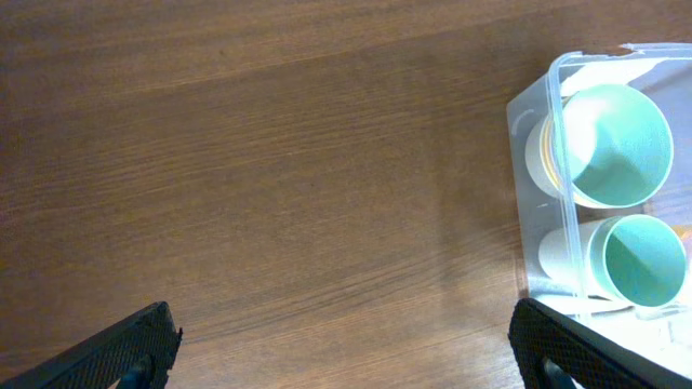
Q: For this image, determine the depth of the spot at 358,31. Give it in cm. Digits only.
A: 39.5
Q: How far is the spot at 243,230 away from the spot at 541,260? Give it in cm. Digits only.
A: 31.2
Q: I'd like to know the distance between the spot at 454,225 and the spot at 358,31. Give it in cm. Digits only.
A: 24.2
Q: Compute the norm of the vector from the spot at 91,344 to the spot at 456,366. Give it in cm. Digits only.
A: 37.9
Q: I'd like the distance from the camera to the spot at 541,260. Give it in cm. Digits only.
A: 36.3
